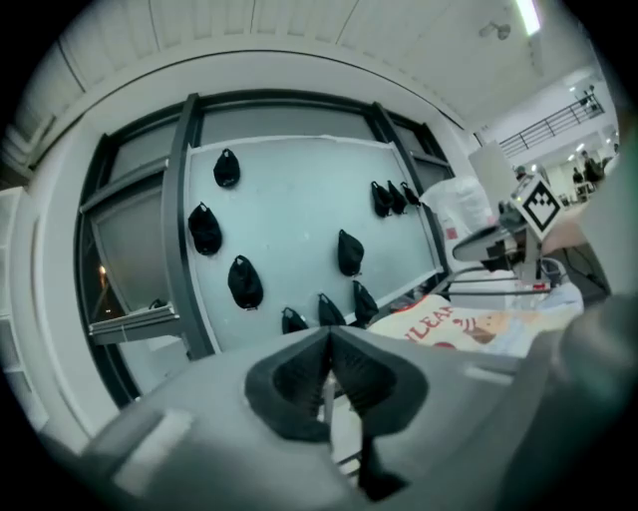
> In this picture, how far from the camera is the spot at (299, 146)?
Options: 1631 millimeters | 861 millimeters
861 millimeters
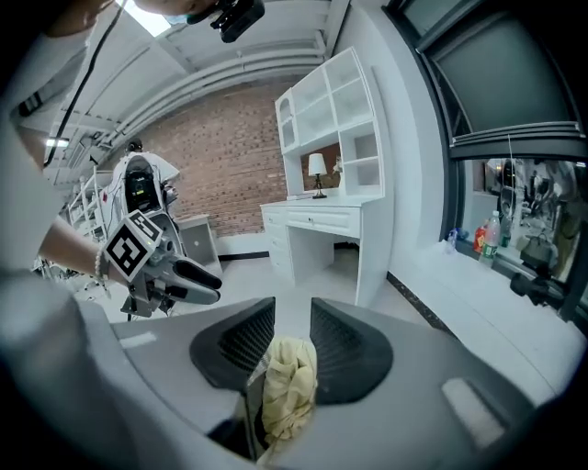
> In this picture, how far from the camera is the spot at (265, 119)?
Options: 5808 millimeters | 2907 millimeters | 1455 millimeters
1455 millimeters
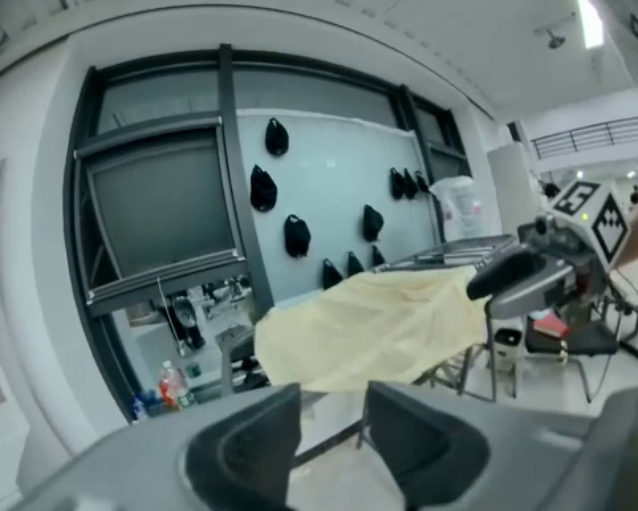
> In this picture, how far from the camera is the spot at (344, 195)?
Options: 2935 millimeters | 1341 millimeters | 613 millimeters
1341 millimeters
